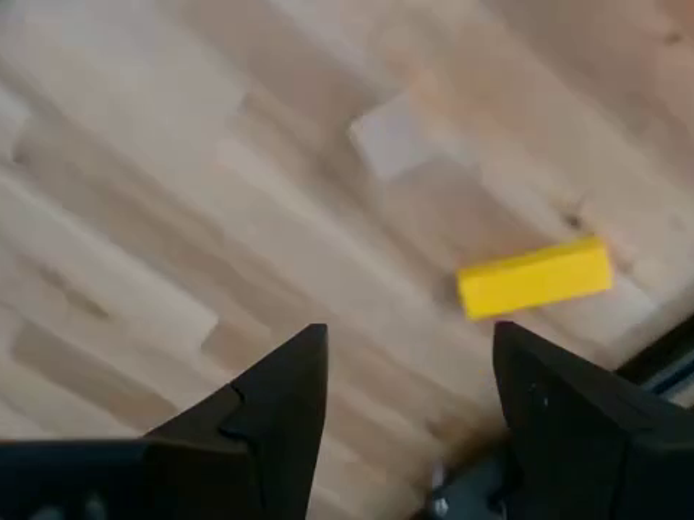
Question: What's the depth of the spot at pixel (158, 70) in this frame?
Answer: 0.236 m.

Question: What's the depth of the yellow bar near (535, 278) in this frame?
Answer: 0.237 m.

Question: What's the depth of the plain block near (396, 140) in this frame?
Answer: 0.233 m.

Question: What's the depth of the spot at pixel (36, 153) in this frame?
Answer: 0.265 m.

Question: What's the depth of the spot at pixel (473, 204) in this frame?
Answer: 0.241 m.

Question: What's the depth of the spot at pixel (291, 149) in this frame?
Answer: 0.243 m.

